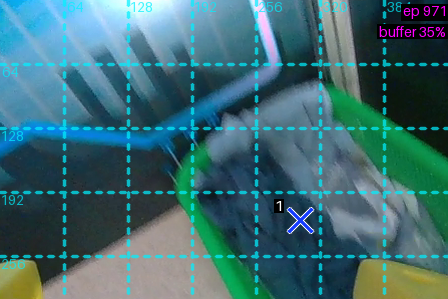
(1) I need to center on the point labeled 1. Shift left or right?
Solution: right
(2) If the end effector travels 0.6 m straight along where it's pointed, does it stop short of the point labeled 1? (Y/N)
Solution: N
